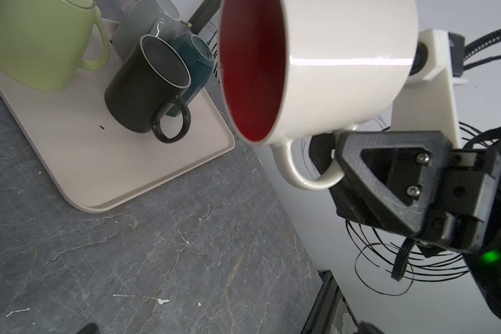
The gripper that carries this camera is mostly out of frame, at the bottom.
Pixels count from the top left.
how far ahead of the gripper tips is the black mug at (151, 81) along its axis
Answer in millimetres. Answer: 282 millimetres
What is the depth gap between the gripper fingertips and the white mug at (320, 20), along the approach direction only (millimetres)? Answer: 68 millimetres
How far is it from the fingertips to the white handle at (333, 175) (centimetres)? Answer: 10.6 centimetres
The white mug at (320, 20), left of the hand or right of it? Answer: Right
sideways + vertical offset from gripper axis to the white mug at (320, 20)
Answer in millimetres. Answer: Right 38 millimetres, up 96 millimetres
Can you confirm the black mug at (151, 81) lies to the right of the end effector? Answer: No
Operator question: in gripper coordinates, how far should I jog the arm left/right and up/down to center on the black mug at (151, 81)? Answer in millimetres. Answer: Left 99 millimetres, up 47 millimetres
